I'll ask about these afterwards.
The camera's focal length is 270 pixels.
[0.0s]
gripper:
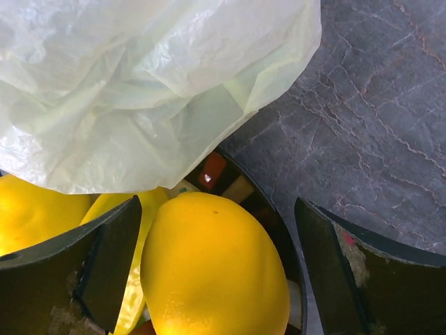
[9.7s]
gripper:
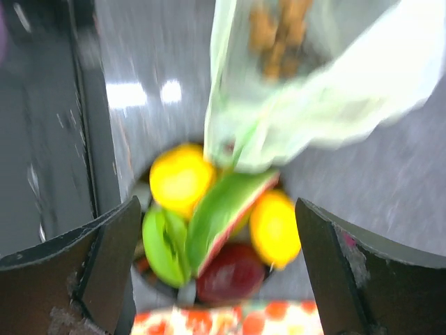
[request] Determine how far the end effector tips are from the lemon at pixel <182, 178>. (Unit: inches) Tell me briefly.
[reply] Estimated at 6.0 inches.
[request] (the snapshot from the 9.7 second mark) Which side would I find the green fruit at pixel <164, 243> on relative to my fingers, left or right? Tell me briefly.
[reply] Left, no doubt.
